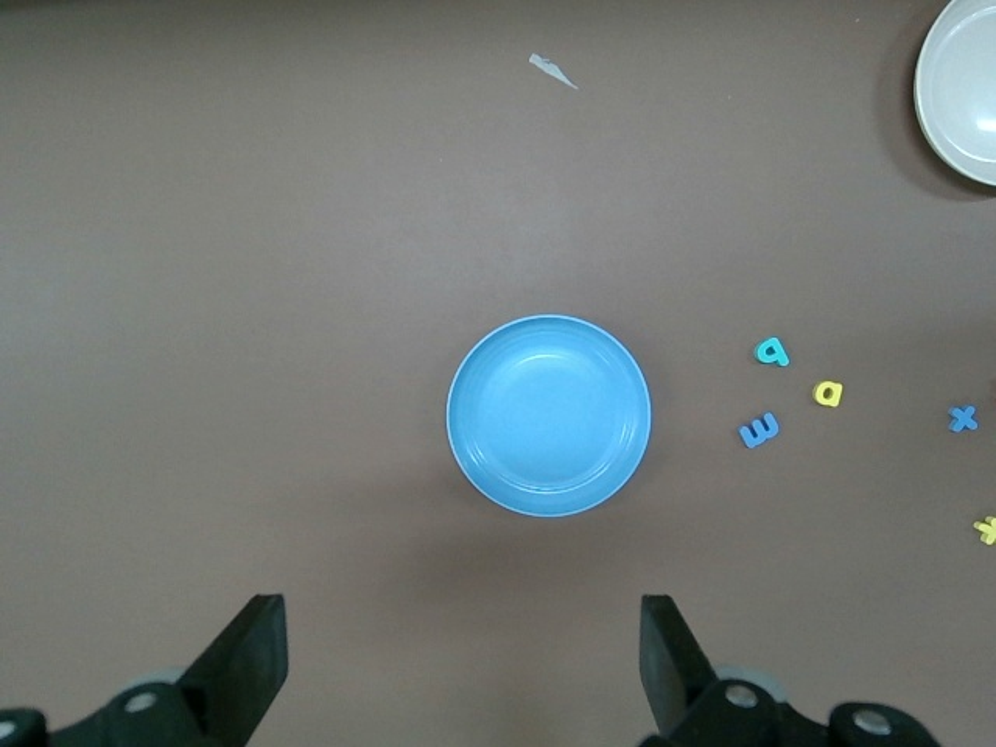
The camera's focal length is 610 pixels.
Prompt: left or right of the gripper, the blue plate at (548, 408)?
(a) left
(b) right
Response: b

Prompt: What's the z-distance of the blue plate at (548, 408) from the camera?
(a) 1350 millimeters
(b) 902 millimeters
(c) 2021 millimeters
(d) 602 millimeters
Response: d

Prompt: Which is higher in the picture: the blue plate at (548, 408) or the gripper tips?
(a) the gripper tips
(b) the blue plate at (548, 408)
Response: b

